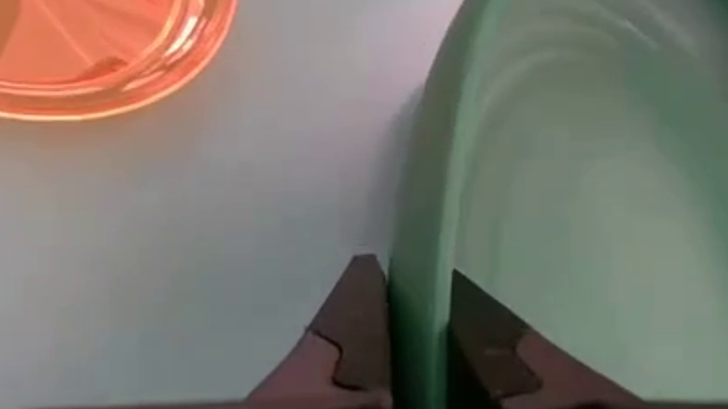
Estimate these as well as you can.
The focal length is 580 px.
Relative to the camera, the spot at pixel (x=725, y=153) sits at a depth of 19 centimeters.
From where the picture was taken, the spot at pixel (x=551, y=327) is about 14 centimeters away.
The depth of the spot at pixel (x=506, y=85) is 14 centimeters.
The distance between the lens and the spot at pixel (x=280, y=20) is 26 centimeters.
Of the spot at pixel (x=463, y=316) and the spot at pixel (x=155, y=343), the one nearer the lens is the spot at pixel (x=463, y=316).
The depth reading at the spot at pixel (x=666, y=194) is 17 centimeters.
